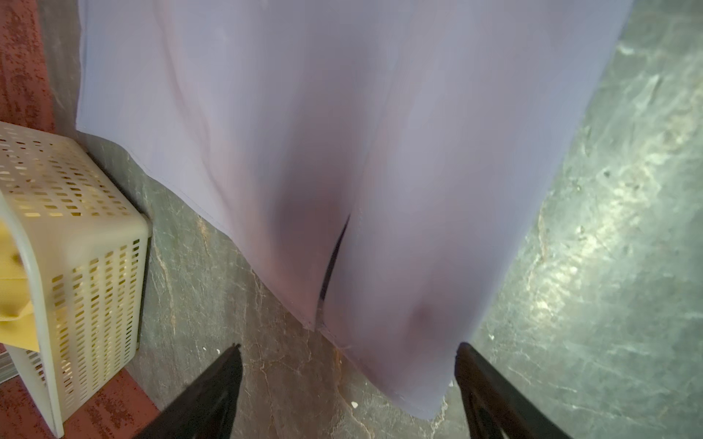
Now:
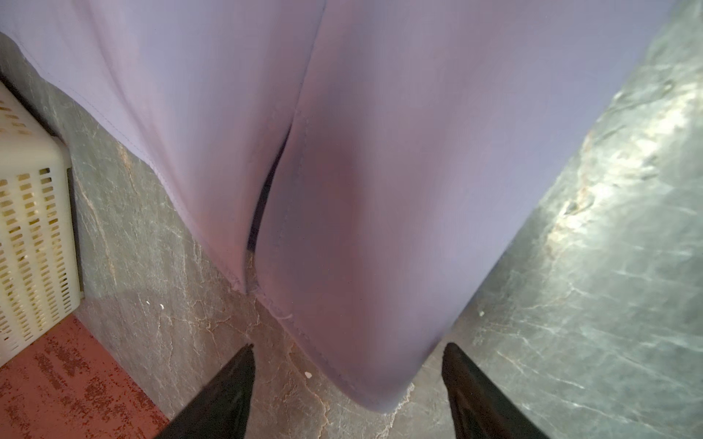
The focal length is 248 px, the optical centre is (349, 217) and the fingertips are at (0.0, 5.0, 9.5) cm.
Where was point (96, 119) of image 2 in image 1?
[186, 202]
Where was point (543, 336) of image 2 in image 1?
[539, 352]
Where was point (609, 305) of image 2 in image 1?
[578, 324]
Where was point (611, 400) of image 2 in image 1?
[598, 400]
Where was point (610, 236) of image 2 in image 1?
[568, 277]
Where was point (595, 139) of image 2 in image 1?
[544, 217]
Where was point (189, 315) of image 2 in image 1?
[244, 358]
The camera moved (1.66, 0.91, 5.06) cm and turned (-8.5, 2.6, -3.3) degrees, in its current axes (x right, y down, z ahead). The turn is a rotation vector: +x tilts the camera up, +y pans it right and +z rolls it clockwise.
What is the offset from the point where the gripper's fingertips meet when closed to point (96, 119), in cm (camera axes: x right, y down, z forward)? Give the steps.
In image 1: (186, 202)
Lens distortion: small
With the camera's turn undone = (186, 202) rotated by (8.5, -2.6, 3.3) degrees = (168, 153)
Disparity in x = 168 − 96 = 72 px
Pixels from centre = 168 − 349 = -181 px
Depth = (focal length × move right − pixels from centre × move ahead) ÷ disparity = (248 × 1.66 − (-181) × 5.06) ÷ 72 = (411.68 − (-915.86)) ÷ 72 = 1327.54 ÷ 72 = 18.4 cm
Right of the camera ≈ -18.8 cm
Down from the camera ≈ -6.9 cm
From the fingertips = (right, down, depth) − fingertips = (-18.8, -6.9, 18.4) − (0.0, 5.0, 9.5) = (-18.8, -11.9, 8.9) cm
Between the fingers? no
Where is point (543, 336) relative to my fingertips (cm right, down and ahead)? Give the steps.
In image 1: (539, 352)
Lens distortion: small
With the camera's turn undone = (539, 352) rotated by (8.5, -2.6, 3.3) degrees = (504, 313)
Disparity in x = 504 − 543 = -39 px
Pixels from centre = 504 − 349 = 155 px
Depth = (focal length × move right − pixels from centre × move ahead) ÷ disparity = (248 × 1.66 − 155 × 5.06) ÷ (-39) = (411.68 − 784.3) ÷ (-39) = -372.62 ÷ (-39) = 9.6 cm
Right of the camera ≈ 7.5 cm
Down from the camera ≈ 4.3 cm
From the fingertips = (right, down, depth) − fingertips = (7.5, 4.3, 9.6) − (0.0, 5.0, 9.5) = (7.5, -0.7, 0.1) cm
Between the fingers? no
